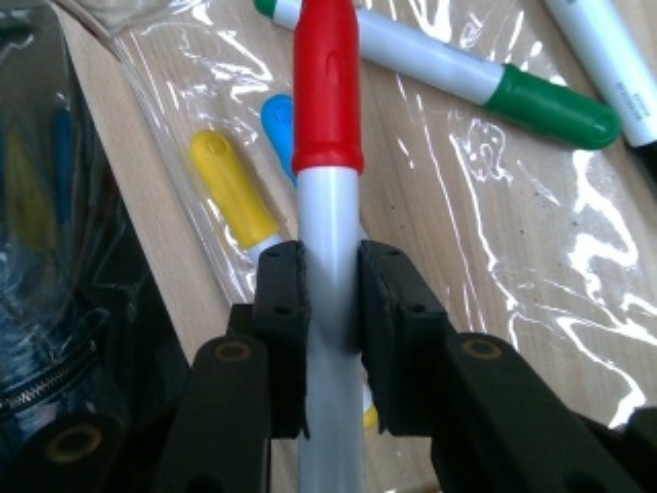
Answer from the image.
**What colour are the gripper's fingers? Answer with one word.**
Black

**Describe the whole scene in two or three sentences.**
A black gripper holds a white marker with a red cap over a pale wooden surface. More markers with different coloured caps lie on or in shiny clear plastic. On the left there is a dark area with clear plastic and a zip.

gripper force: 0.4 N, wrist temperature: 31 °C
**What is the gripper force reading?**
0.4 N

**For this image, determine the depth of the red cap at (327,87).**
Approx. 10.7 centimeters.

